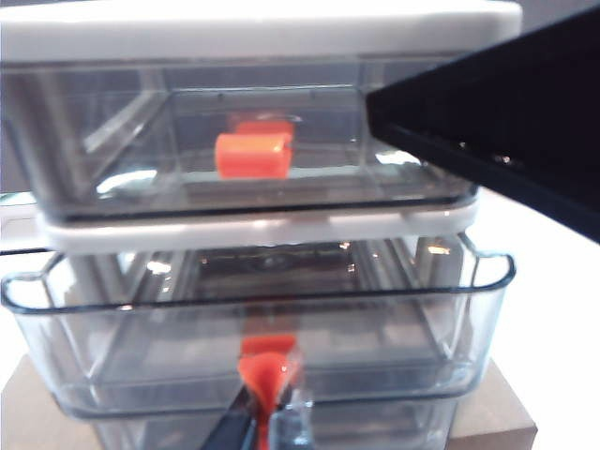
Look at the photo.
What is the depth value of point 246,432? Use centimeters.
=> 7.9 cm
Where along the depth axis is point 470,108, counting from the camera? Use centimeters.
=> 8.4 cm
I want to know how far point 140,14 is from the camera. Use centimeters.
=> 9.5 cm
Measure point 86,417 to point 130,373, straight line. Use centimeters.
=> 2.1 cm
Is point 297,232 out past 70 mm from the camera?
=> Yes
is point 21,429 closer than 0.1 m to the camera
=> No
